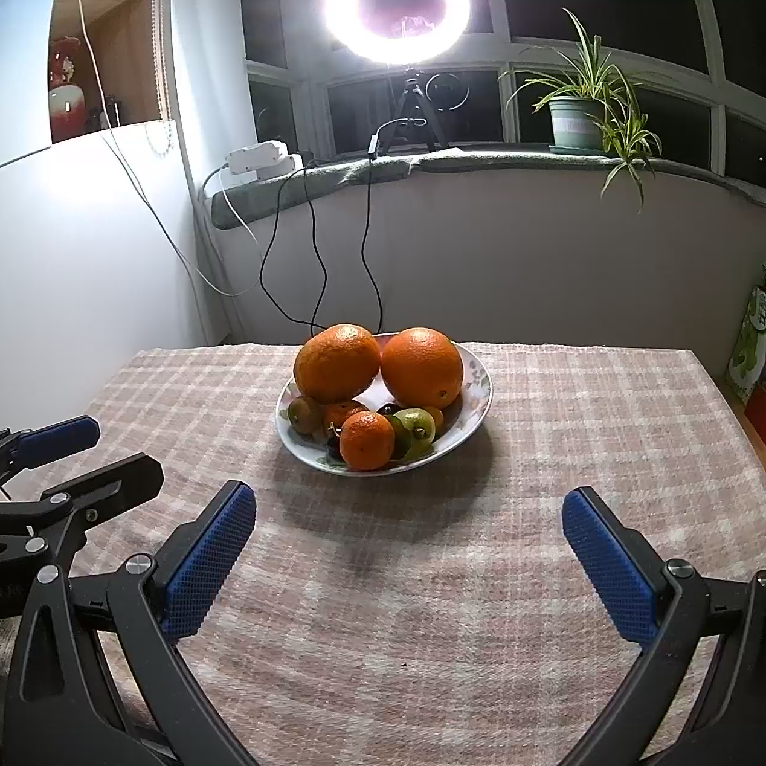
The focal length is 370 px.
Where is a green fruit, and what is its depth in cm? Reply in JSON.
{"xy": [415, 420], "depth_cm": 24.3}
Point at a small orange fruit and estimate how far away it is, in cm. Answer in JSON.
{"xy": [368, 439], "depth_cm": 22.2}
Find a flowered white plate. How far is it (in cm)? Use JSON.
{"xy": [462, 417], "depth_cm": 27.8}
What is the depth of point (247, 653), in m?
0.159
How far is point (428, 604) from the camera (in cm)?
18.4
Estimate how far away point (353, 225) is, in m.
0.608
